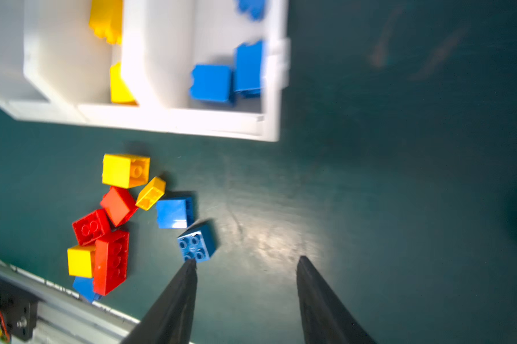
the studs-up blue brick at <196, 242> separation from fingertips (cm) = 13.6
